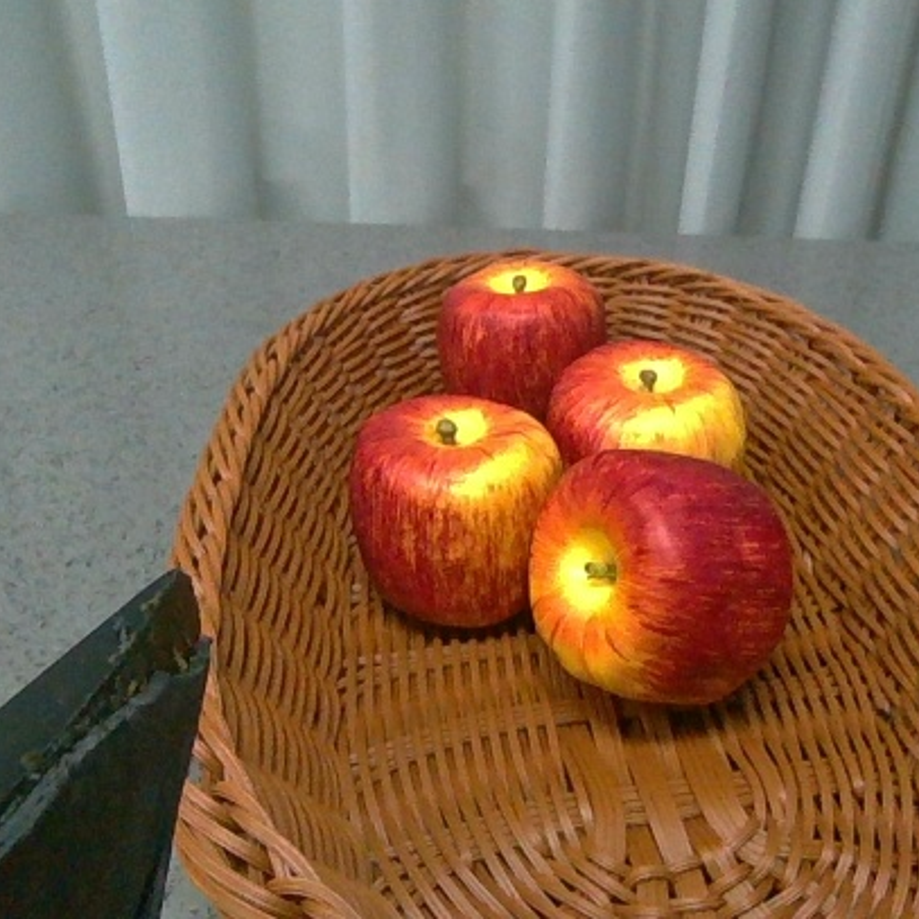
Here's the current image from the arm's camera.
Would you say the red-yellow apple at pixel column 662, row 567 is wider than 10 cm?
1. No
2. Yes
1. No

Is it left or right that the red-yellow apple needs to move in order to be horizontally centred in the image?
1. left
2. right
1. left

